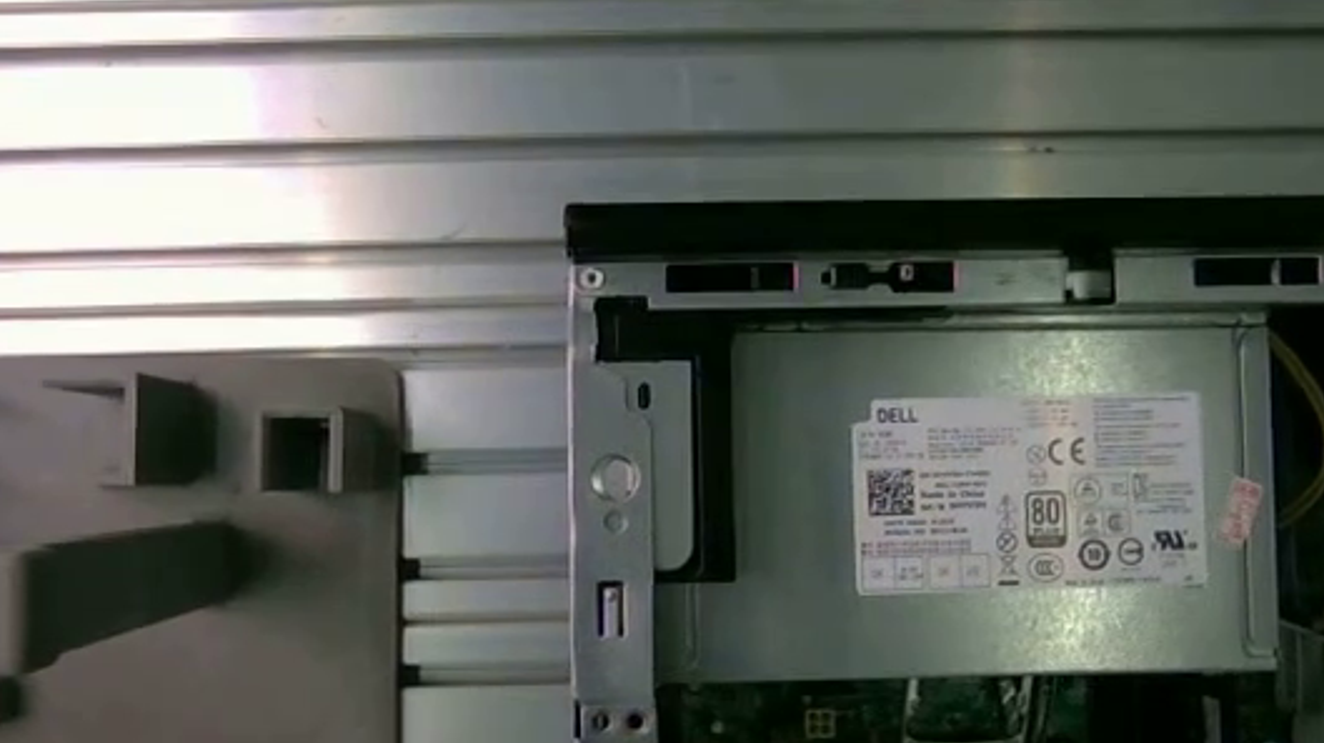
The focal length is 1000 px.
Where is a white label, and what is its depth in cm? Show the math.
Position in the image: (977, 491)
Edge pixels: (853, 498), (1201, 486)
Apparent size = √((1201 - 853)² + (498 - 486)²) = 348 px
True size ≈ 7.7 cm
Distance from the camera = focal length · true size / apparent size = 1000 · 7.7 / 348 = 22.1 cm
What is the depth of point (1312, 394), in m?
0.28
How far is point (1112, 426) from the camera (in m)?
0.22
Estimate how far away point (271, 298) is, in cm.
37.7
